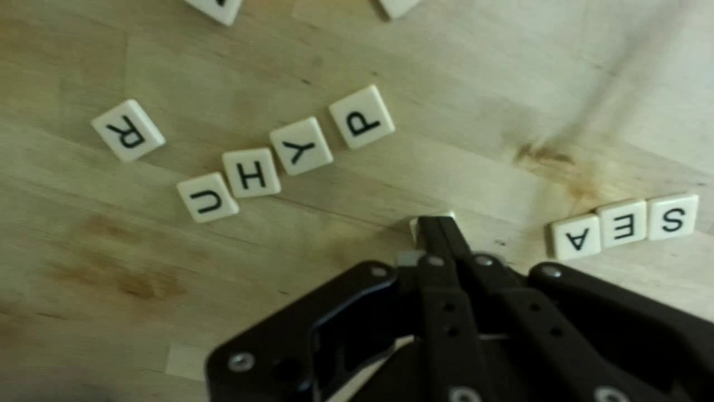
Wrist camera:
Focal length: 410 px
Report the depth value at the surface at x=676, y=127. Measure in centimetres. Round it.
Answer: 16 cm
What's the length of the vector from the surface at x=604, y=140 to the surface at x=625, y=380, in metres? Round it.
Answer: 0.11 m
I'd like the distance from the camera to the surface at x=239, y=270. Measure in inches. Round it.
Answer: 7 in
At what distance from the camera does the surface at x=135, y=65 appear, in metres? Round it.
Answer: 0.15 m
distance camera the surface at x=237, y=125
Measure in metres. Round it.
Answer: 0.15 m
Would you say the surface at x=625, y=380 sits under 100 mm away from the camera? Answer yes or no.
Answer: Yes
